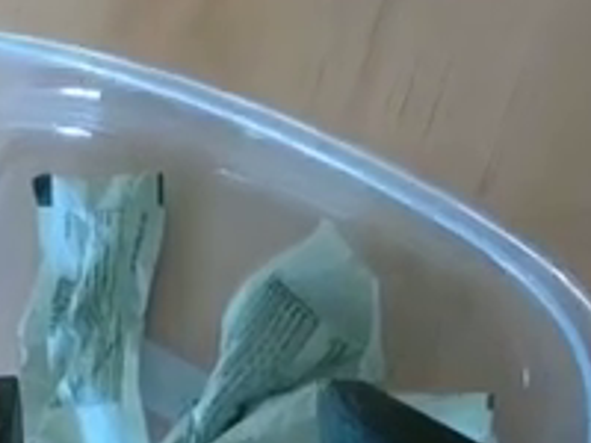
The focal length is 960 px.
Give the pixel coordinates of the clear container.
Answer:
[140, 352]

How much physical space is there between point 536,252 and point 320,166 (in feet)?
0.124

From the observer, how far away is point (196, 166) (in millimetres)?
180

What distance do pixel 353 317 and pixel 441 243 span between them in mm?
20

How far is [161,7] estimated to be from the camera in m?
0.185

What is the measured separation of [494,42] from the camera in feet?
0.548

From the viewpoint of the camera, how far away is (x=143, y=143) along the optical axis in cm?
18.4

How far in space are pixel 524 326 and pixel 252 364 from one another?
43mm

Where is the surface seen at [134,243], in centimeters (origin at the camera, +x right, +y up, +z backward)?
(-3.0, -0.4, -17.5)

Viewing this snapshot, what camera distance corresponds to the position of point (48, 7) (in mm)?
192

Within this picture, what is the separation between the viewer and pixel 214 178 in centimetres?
17.9

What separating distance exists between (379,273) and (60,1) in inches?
3.35

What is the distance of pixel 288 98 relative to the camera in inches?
6.93

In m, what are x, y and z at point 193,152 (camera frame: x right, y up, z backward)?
(-0.020, 0.013, -0.181)

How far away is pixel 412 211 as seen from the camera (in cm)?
16.8
